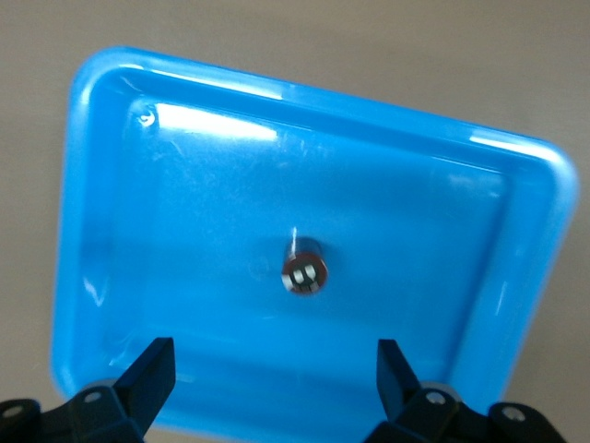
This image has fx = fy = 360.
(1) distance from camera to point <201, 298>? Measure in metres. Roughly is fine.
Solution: 0.28 metres
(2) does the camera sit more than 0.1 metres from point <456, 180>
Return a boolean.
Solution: true
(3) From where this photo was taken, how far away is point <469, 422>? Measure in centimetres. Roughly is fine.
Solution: 10 centimetres
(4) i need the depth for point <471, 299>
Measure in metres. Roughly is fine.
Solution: 0.28 metres
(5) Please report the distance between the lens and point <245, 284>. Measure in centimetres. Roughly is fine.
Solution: 28 centimetres
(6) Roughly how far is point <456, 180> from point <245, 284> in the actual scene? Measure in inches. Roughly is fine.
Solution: 7 inches
